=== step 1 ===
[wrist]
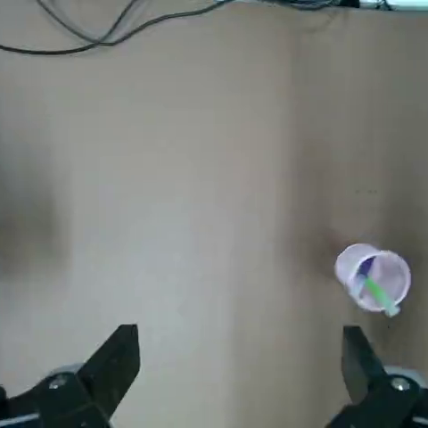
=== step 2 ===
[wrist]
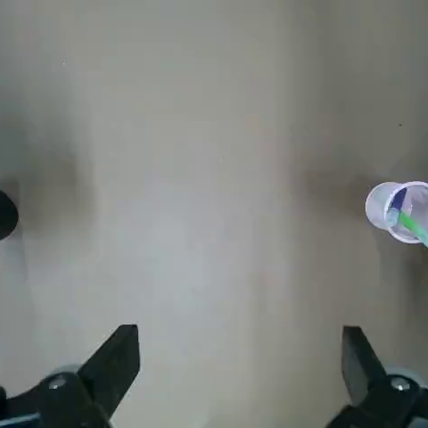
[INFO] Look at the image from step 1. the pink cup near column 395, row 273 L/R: Right.
